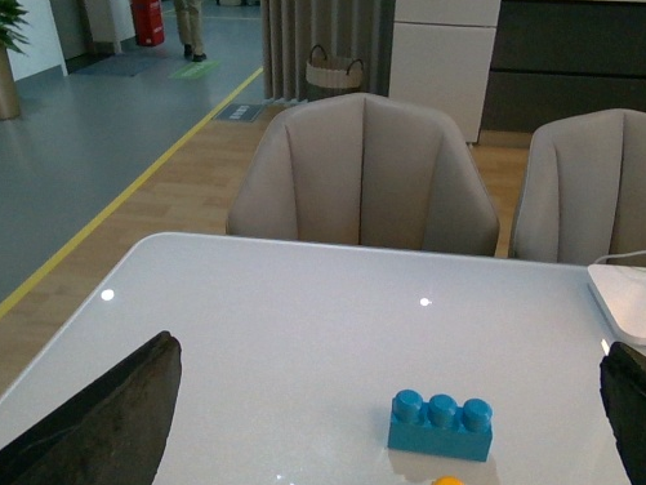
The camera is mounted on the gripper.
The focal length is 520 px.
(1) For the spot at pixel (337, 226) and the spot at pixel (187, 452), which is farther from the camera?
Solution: spot at pixel (337, 226)
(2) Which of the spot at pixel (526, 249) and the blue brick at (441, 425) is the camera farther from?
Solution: spot at pixel (526, 249)
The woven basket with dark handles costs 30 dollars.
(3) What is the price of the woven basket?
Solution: The woven basket costs 30 dollars.
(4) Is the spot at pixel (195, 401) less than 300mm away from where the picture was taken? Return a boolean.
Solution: False
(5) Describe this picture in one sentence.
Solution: A gripper reaches over a shiny white table with a toy brick on it, with padded chairs and an indoor walkway behind.
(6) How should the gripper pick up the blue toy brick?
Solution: Grip it gently by its sides.
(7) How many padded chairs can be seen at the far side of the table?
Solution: Two.
